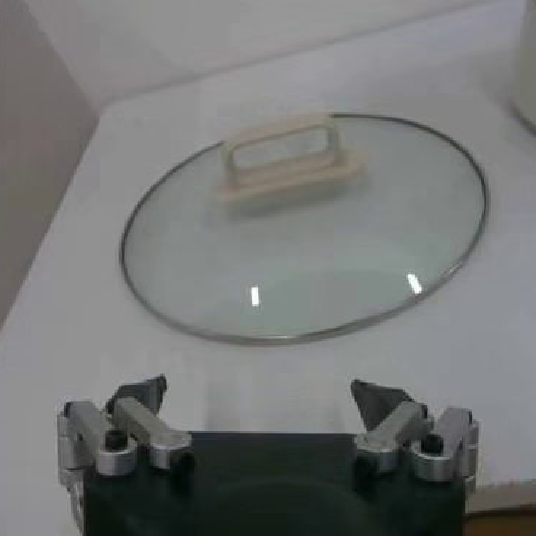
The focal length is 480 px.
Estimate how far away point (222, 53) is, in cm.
64.1
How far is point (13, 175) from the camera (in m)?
0.753
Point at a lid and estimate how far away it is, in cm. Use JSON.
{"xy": [306, 233], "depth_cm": 35.0}
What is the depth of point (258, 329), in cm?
29.4
